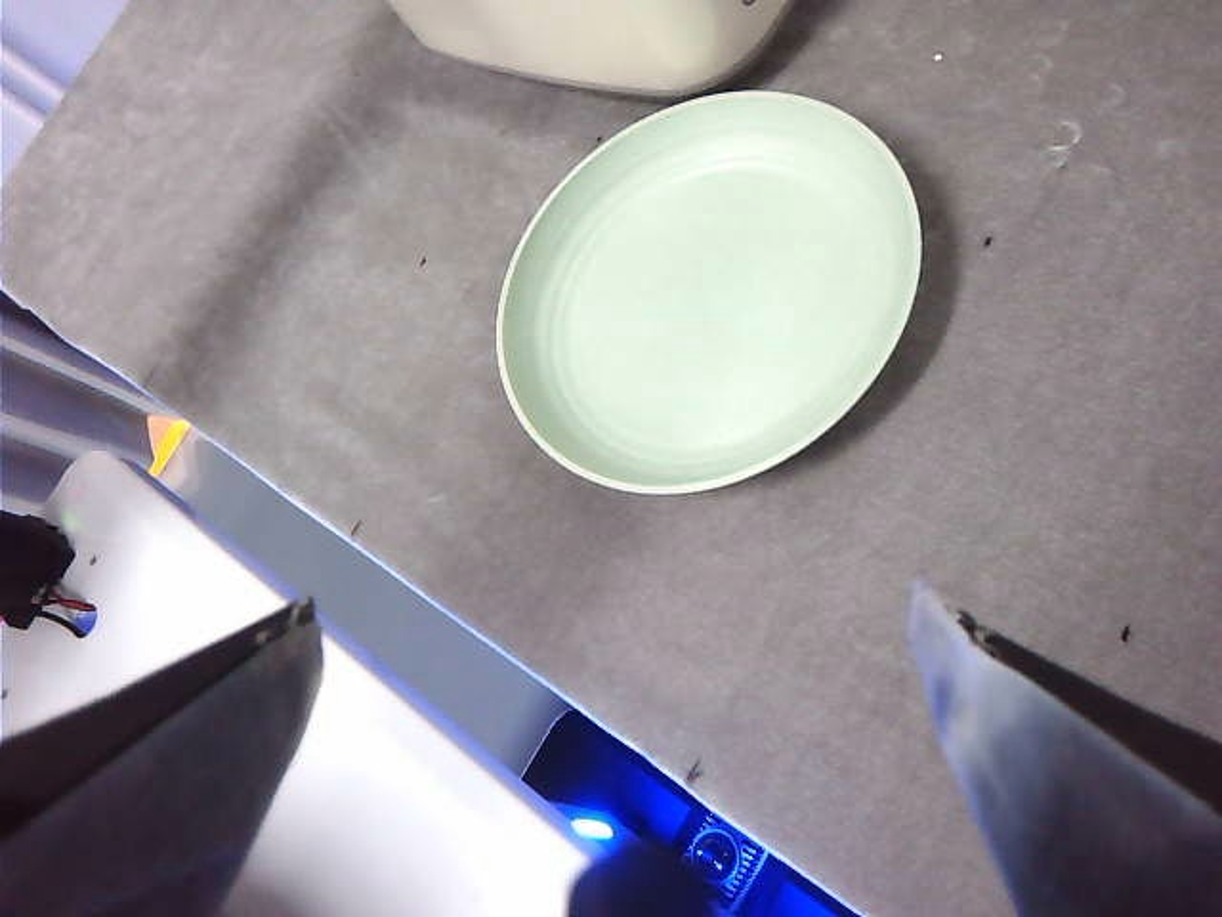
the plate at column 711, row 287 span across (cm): 19.4
